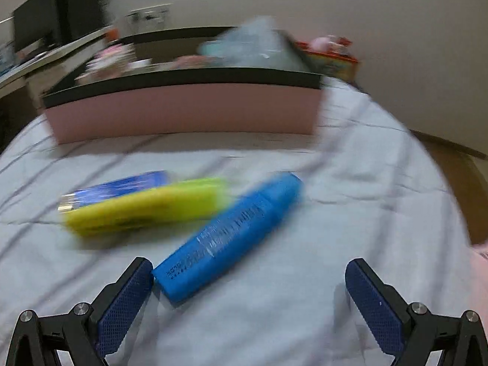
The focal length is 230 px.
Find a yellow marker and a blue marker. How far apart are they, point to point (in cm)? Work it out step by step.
Yellow marker: pixel (148, 208), depth ≈ 12.1 cm
Blue marker: pixel (230, 234), depth ≈ 11.3 cm
Difference in the image plane ≈ 4.8 cm
Depth difference = 12.1 − 11.3 = 0.8 cm
Total distance = √(difference in the image plane² + depth difference²) = √(4.8² + 0.8²) = 4.9 cm
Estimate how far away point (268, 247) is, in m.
0.125
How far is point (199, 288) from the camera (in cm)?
10.7
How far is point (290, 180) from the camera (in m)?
0.137
